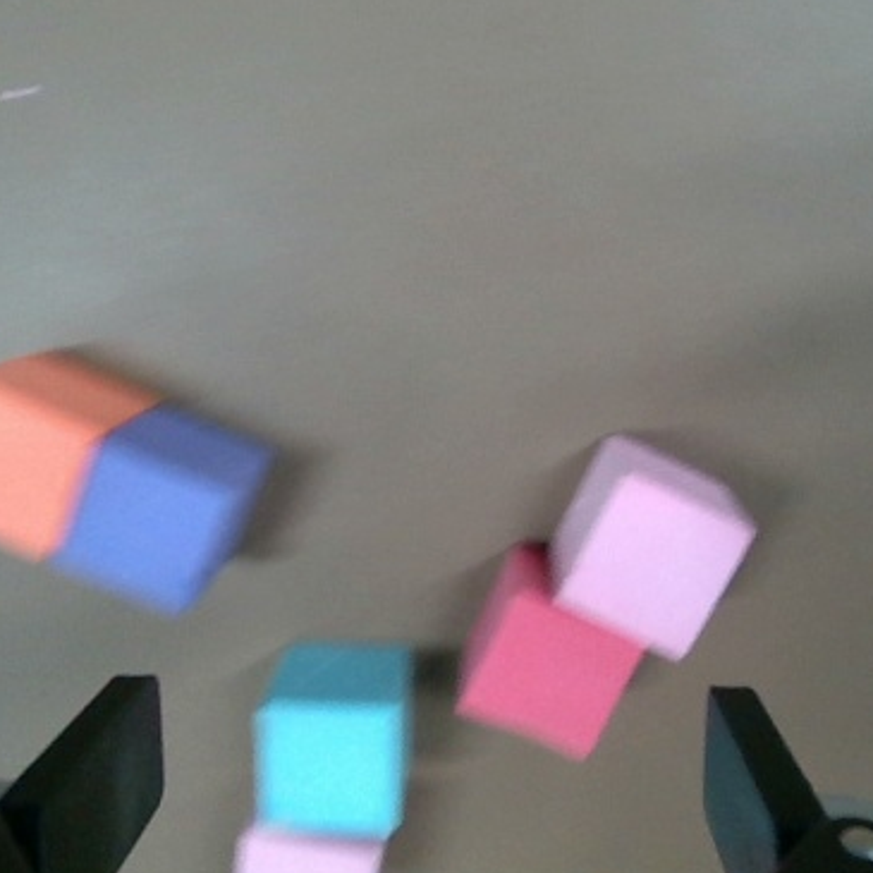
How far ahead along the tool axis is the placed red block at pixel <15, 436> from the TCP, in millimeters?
207 millimeters

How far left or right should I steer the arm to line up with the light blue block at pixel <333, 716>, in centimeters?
5.8 centimeters left

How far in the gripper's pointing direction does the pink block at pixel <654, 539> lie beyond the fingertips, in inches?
8.2 inches

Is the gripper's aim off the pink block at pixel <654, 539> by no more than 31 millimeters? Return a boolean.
false

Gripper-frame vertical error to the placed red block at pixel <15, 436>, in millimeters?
22 millimeters up

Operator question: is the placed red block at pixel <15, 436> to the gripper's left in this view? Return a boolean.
true

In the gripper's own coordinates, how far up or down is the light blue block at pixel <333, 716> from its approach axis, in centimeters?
10.0 centimeters down

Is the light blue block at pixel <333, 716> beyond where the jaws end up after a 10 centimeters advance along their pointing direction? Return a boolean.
true

